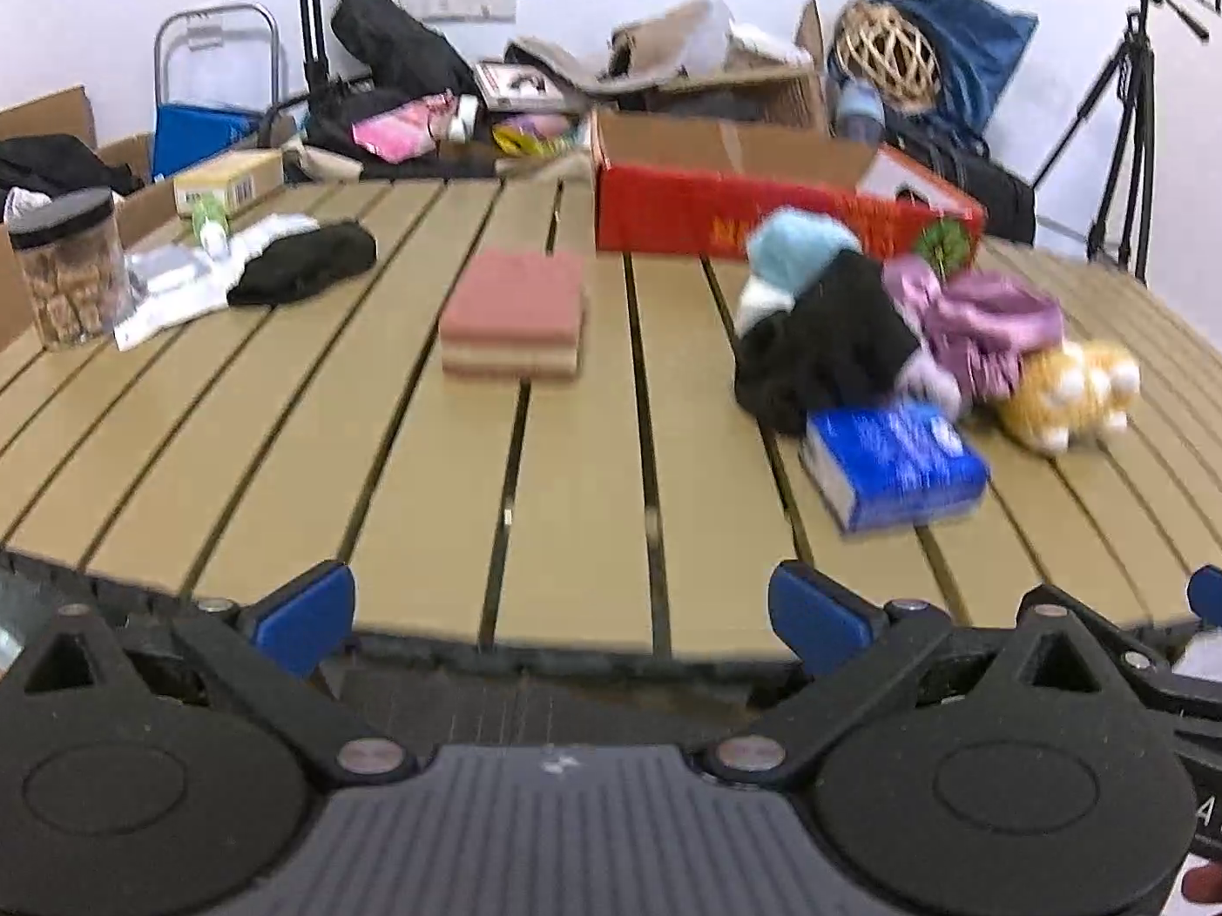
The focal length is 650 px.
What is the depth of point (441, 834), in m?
0.048
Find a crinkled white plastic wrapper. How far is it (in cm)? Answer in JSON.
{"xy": [172, 290], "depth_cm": 42.3}
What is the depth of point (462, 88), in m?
0.828
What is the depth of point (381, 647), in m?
0.206
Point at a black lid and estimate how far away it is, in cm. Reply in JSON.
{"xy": [63, 217], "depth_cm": 32.2}
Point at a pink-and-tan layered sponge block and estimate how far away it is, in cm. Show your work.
Location: (514, 316)
Edge pixels: (443, 309), (584, 318)
Size in pixels = √((584 - 443)² + (318 - 309)²) = 141 px
Real size ≈ 7.3 cm
Distance from the camera = focal length · real size / size in pixels = 650 · 7.3 / 141 = 33.7 cm
